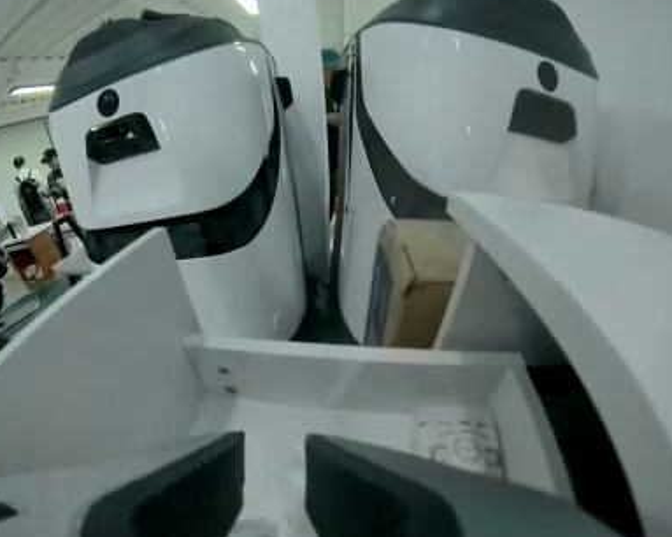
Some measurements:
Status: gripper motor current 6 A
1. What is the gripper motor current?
The gripper motor current is 6 A.
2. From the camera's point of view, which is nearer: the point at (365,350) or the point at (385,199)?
The point at (365,350) is nearer the lens.
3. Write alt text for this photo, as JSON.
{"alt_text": "Gripper view into an open white drawer with a printed item inside, with two large white and black machines behind it."}
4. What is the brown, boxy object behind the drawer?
It looks like a cardboard box.
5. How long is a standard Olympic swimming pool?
A standard Olympic swimming pool is 50 metres long.
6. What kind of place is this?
It's an indoor workspace with white walls and ceiling lights.
